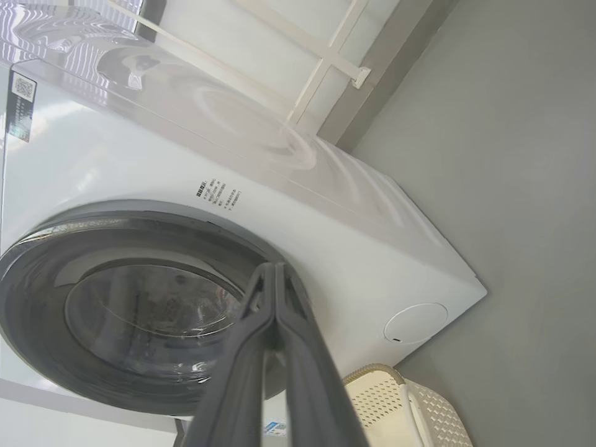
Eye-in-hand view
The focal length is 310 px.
(1) Find out if point (452, 32) is farther than 600 millimeters from the camera
Answer in JSON.
Solution: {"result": true}
(2) Compute the norm of the vector from point (581, 133) to point (90, 357). (Unit: mm) Answer in JSON.
Solution: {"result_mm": 873}
(3) Point (383, 262) closer than 1000 millimeters to the lens? Answer in JSON.
Solution: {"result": true}
(4) Which of point (480, 82) and point (90, 357) is at the greater distance from the camera? Answer in JSON.
Solution: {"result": "point (480, 82)"}
(5) Could you estimate how far point (581, 133) is from the camera? (Unit: mm) Answer in JSON.
Solution: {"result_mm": 491}
(6) What's farther from the viewpoint: point (380, 355) or point (354, 133)? Answer in JSON.
Solution: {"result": "point (354, 133)"}
(7) What is the direct line distance between point (452, 32) and point (354, 133)? (Unit: mm) Answer in JSON.
Solution: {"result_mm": 385}
